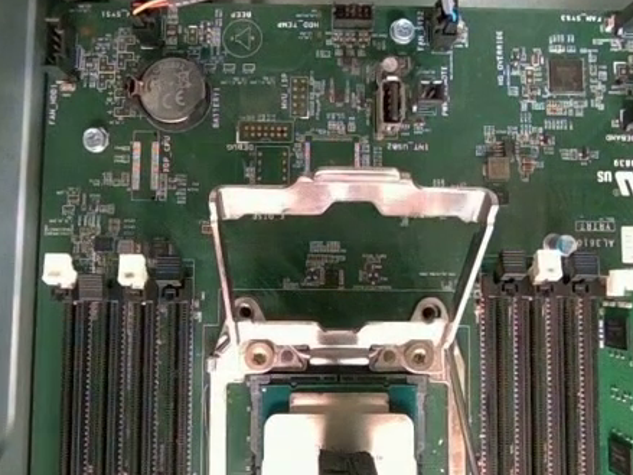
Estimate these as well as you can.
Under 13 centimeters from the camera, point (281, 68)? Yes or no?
No.
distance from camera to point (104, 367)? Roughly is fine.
It's about 17 centimeters away.
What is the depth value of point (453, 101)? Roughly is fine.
Somewhere near 18 centimeters.
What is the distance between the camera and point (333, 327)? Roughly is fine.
17 centimeters from the camera.
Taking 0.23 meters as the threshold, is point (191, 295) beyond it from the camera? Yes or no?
No.
